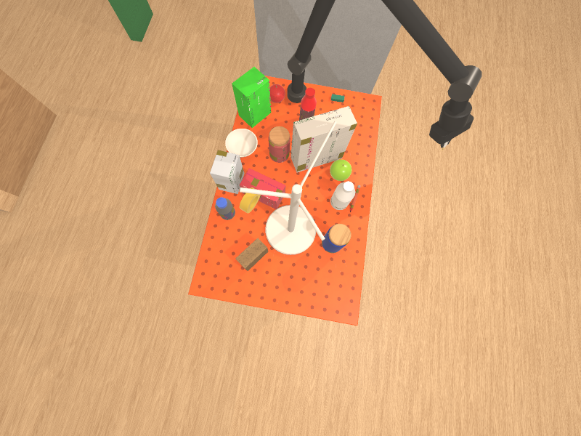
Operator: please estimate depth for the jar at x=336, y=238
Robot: Roughly 76.4 cm from the viewpoint.
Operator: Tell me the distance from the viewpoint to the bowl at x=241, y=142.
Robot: Maybe 97.5 cm.
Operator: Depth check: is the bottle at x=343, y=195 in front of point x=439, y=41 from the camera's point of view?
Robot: No
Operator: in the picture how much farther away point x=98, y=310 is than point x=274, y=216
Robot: Close to 57.8 cm.
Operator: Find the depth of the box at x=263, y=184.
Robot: I'd say 86.3 cm.
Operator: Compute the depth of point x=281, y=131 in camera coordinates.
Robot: Around 86.0 cm.
